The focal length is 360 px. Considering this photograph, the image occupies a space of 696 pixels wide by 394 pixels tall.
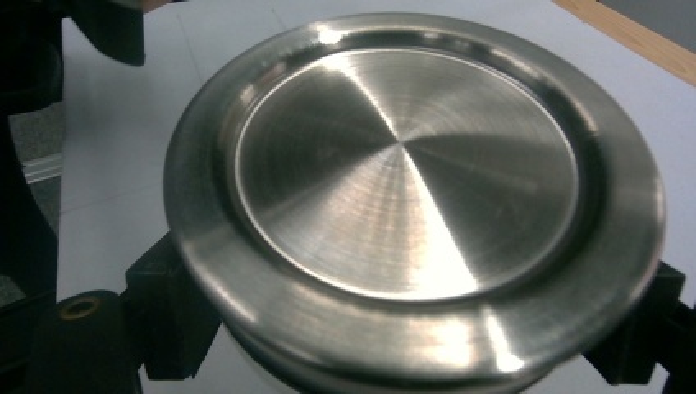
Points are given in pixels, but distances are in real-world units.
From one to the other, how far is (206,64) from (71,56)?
0.402 ft

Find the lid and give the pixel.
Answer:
(411,189)

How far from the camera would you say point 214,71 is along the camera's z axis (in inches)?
12.23

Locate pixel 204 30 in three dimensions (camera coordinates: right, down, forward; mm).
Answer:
(-140, -163, 348)

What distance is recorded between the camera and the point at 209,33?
34.6 centimetres

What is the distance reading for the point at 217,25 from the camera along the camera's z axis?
35.4 centimetres

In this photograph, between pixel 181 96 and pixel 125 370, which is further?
pixel 181 96

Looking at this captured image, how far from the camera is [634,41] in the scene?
0.392m

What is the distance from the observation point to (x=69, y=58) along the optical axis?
1.036ft

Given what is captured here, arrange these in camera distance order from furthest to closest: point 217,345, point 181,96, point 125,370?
point 181,96, point 217,345, point 125,370

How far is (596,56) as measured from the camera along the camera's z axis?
0.341 m

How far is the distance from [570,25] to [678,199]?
0.228 metres

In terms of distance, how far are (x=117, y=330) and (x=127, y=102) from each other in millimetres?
280

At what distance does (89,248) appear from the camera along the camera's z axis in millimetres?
207

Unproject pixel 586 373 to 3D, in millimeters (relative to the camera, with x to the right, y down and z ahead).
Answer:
(118, 87, 174)

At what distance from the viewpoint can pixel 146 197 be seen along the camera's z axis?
0.754 ft

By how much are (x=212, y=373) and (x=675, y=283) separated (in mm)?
177

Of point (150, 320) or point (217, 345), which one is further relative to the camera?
point (217, 345)
